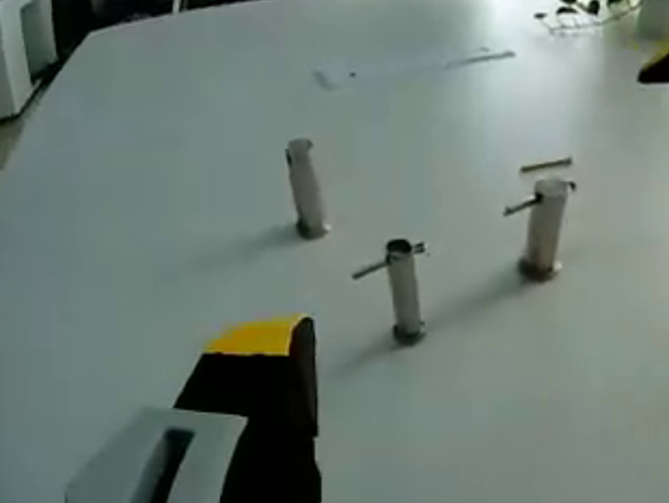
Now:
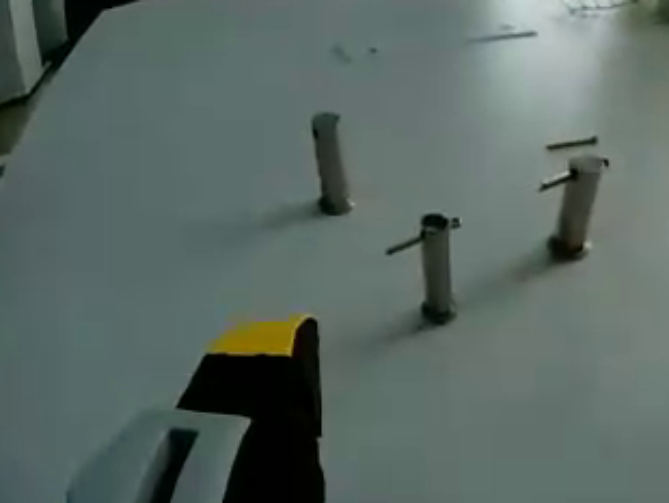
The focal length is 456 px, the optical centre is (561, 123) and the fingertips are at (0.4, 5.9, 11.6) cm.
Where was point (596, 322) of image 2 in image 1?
[569, 342]
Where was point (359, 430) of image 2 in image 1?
[334, 445]
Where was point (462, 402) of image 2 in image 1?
[433, 420]
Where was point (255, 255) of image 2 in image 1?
[234, 278]
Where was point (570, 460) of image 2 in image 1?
[540, 476]
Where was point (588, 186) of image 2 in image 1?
[553, 209]
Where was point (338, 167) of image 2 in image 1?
[313, 193]
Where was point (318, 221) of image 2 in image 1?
[294, 245]
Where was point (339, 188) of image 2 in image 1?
[315, 213]
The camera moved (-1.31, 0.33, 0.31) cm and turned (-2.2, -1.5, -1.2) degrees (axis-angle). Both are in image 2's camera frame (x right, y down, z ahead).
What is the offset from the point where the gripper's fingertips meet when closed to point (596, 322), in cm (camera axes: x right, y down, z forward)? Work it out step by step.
In image 1: (569, 342)
Lens distortion: too large to triangulate
Depth ≈ 23.4 cm
Right of the camera ≈ 1.9 cm
Down from the camera ≈ 11.0 cm
Offset = (right, down, depth) - fingertips = (1.9, 11.0, 23.4) - (0.4, 5.9, 11.6) = (1.5, 5.1, 11.8) cm
Would closing now pinch that exact spot? no
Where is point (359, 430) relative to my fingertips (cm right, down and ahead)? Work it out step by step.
In image 1: (334, 445)
Lens distortion: too large to triangulate
Depth ≈ 15.1 cm
Right of the camera ≈ -8.8 cm
Down from the camera ≈ 13.4 cm
Offset = (right, down, depth) - fingertips = (-8.8, 13.4, 15.1) - (0.4, 5.9, 11.6) = (-9.2, 7.5, 3.5) cm
Would closing now pinch that exact spot? no
